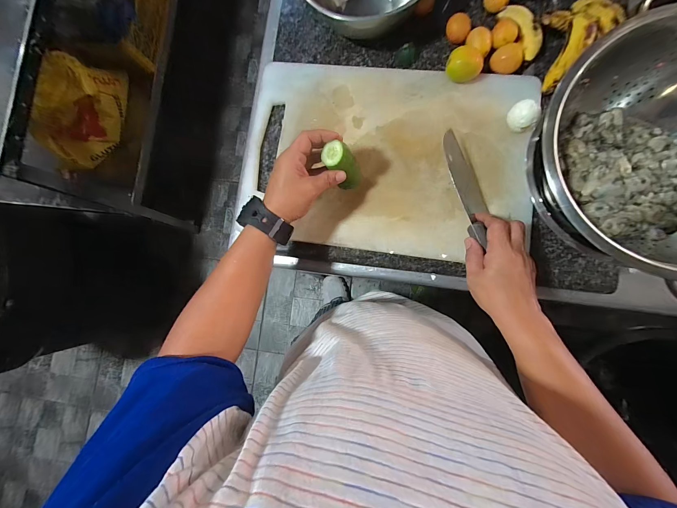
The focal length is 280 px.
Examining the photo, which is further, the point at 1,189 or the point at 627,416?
the point at 1,189

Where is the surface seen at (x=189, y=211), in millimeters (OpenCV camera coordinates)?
(-729, -207, 1392)

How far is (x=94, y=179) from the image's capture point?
3.644 feet

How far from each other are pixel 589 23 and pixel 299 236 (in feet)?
1.695

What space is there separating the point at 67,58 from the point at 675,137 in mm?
1408

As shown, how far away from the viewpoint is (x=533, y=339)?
31.3 centimetres

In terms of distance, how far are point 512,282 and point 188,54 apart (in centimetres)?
174.6

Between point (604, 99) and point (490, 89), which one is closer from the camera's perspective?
point (604, 99)

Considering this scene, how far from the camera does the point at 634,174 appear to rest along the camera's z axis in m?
0.366

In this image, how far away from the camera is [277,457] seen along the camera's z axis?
0.168m

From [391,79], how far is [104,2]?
1179 millimetres

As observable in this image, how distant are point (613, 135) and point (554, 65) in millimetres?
139

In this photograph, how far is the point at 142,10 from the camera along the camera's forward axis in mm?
1044

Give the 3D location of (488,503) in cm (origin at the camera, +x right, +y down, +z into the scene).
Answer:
(8.2, 13.7, 15.6)

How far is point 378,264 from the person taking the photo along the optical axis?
43.9 cm

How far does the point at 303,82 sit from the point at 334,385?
476 millimetres

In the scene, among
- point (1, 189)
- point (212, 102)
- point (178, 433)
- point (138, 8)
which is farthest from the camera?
point (212, 102)

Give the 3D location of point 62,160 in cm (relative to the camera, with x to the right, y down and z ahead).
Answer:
(-97.2, -32.8, 100.0)

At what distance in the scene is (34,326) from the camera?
0.842 meters

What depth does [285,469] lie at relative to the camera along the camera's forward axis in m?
0.159

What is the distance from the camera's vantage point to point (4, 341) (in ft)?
2.384

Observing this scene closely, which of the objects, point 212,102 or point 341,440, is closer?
point 341,440

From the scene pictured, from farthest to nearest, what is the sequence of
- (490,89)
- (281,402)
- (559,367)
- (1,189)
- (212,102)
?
(212,102)
(1,189)
(490,89)
(559,367)
(281,402)
